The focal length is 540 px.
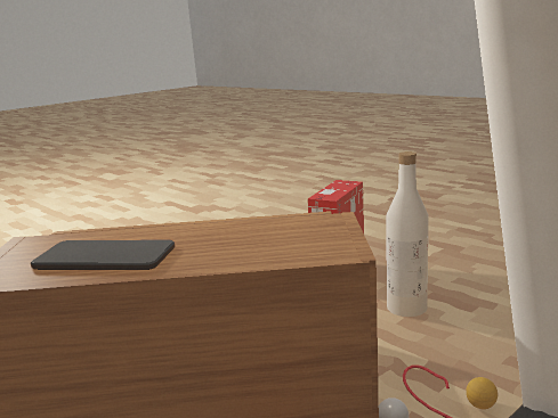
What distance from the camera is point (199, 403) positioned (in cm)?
62.7

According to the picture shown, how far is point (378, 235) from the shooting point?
140.0cm

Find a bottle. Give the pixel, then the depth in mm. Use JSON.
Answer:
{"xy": [407, 245], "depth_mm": 951}

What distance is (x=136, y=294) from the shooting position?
583mm

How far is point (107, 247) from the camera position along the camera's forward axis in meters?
0.655

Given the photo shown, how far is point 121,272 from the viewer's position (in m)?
0.602

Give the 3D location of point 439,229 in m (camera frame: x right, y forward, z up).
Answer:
(0.423, 1.406, -0.054)

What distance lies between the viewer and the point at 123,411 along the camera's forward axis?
628 mm

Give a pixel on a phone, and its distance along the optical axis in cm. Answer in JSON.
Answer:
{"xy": [104, 255], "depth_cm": 63.2}

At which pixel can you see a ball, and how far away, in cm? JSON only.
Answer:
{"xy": [393, 415], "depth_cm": 69.6}

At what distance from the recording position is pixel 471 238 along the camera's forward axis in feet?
4.364

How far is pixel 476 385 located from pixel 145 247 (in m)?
0.476

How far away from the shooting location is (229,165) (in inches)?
89.46

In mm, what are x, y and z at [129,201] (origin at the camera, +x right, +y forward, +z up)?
(-500, 1870, 26)
